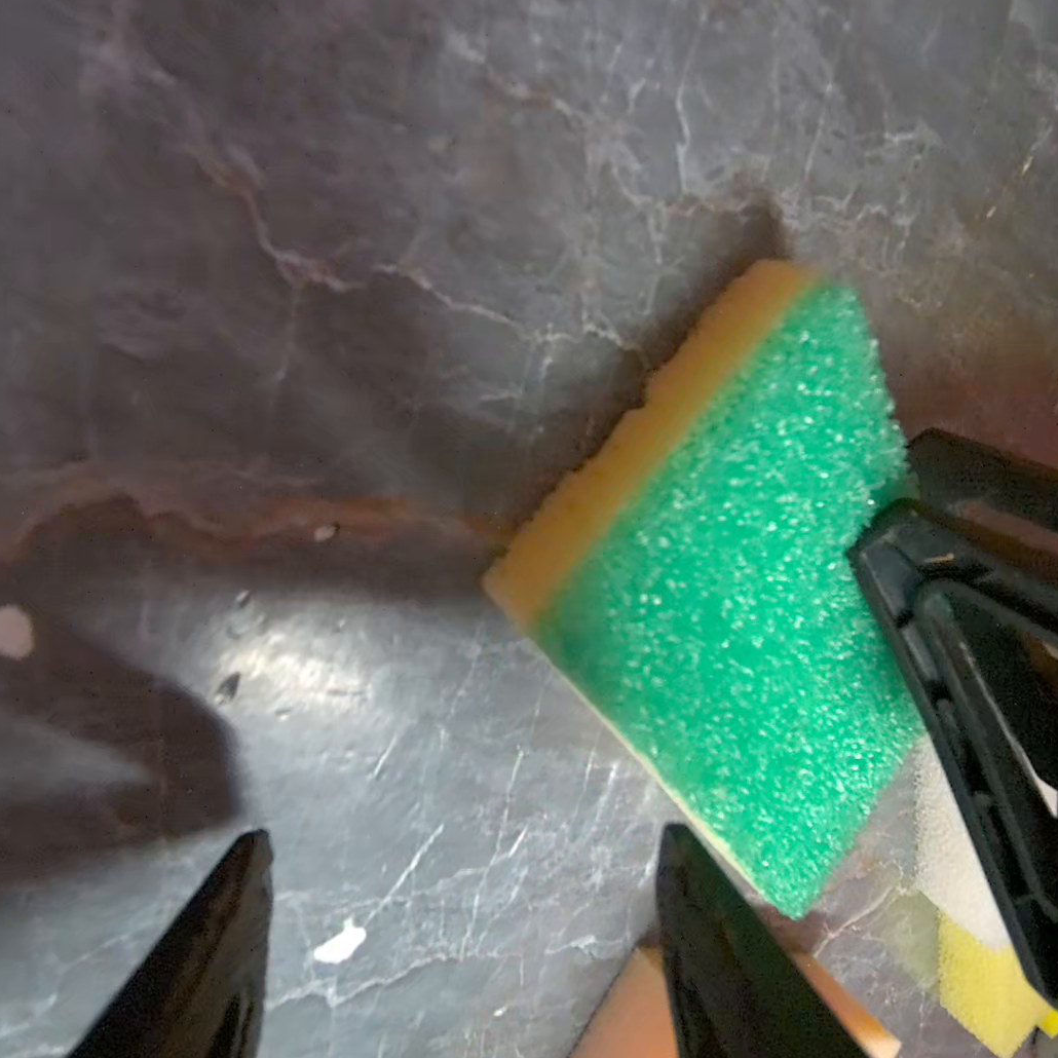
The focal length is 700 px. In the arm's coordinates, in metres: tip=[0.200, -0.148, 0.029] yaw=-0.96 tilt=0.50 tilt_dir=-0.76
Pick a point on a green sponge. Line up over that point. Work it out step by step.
Green sponge: at (673, 575)
Spot straight below the gripper: (389, 755)
Error right in the picture ≈ 0.040 m
Error up in the picture ≈ 0.029 m
Picture right, in the arm's axes = (cos(yaw), sin(yaw)) = (cos(-0.96), sin(-0.96)) = (0.574, -0.819)
Picture up, in the arm's axes = (-sin(yaw), cos(yaw)) = (0.819, 0.574)
Move = error right × picture right + error up × picture up = 0.040 × (0.574, -0.819) + 0.029 × (0.819, 0.574) = (0.047, -0.016) m
New position = tip + move = (0.200, -0.148) + (0.047, -0.016) = (0.247, -0.164) m
Distance to move = √(0.047² + (-0.016)²) = 0.050 m
Lined up before moving (within 0.02 m)? 0.050 ≥ 0.02, so no
